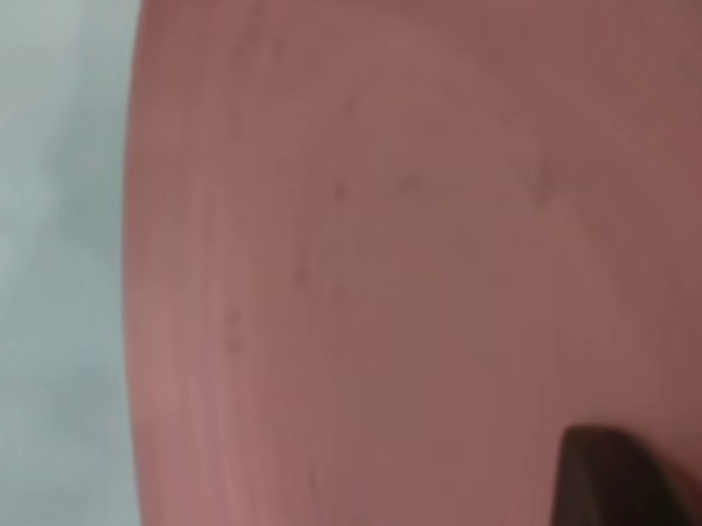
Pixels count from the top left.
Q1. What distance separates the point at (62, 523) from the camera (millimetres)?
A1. 343 millimetres

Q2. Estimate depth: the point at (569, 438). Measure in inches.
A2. 5.0 inches

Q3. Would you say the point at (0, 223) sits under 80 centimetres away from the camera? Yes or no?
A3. yes

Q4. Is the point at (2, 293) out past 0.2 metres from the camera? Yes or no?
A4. yes

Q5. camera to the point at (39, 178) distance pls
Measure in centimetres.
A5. 41.0 centimetres

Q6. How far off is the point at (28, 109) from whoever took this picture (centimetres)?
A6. 42.7 centimetres

